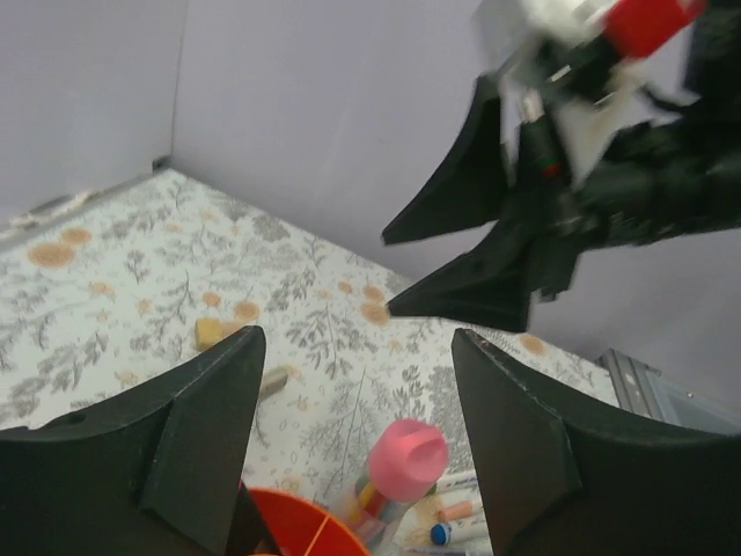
> With respect to the gripper, is the pink bottle located on the left or on the right?
right
> Distance, please: fingertips to the orange divided bowl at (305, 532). Report lengths in centimeters. Digits only.
16.3
> Please estimate how far the pink bottle lies ahead of the gripper tips along its pointing axis. Report lengths in centimeters. Digits only.
0.6
